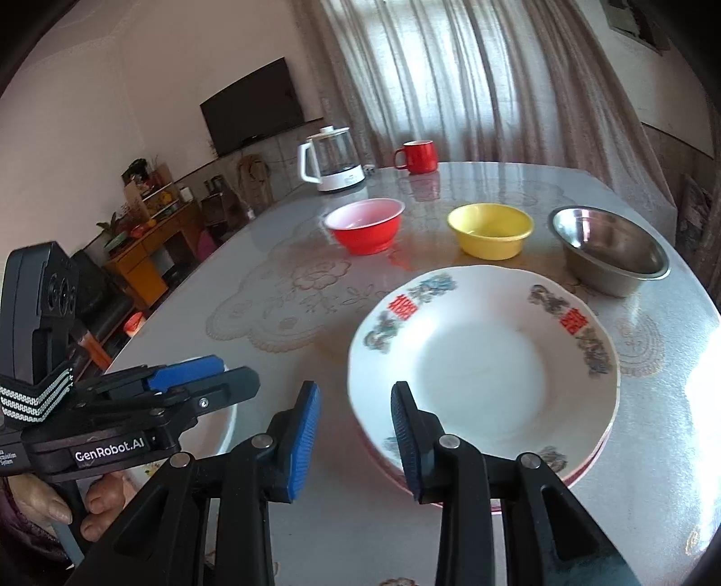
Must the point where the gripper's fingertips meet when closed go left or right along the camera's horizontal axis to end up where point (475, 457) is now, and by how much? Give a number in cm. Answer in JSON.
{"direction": "right", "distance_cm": 3.3}

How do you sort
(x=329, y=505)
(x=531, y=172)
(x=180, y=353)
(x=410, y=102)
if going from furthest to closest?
1. (x=410, y=102)
2. (x=531, y=172)
3. (x=180, y=353)
4. (x=329, y=505)

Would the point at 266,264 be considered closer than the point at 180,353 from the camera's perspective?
No

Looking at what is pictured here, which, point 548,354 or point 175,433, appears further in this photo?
point 548,354

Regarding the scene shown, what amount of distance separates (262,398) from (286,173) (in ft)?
7.591

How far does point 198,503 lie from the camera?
0.057 meters

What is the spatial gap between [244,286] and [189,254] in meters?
2.859

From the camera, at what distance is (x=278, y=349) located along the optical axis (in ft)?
0.921

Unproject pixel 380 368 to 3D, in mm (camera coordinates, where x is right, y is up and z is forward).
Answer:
(18, -37, 191)

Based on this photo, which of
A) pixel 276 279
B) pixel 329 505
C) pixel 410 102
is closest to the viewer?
pixel 329 505

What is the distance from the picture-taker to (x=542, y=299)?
0.195m

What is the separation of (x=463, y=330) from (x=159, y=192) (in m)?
3.514

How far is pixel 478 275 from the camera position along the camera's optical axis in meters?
0.230

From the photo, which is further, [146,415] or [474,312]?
[474,312]

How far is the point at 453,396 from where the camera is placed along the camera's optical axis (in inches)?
7.36

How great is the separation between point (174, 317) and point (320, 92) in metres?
1.881

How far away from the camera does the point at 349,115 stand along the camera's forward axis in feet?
5.120

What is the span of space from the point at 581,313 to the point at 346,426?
0.680 feet

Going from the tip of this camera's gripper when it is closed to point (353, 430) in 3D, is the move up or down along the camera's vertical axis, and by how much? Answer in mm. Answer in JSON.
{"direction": "down", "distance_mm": 49}

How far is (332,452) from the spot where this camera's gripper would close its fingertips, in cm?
8.5

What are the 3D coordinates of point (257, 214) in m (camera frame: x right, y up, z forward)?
(-0.863, 0.895, 2.248)

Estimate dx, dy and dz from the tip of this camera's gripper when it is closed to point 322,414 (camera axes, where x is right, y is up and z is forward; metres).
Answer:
(-0.027, -0.043, 0.081)

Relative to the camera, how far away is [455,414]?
17.5 cm

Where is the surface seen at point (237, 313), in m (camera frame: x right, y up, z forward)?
(-0.161, 0.002, 0.357)

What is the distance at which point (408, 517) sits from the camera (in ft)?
0.442

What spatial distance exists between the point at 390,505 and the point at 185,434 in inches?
7.63

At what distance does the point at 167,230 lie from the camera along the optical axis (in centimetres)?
231.2
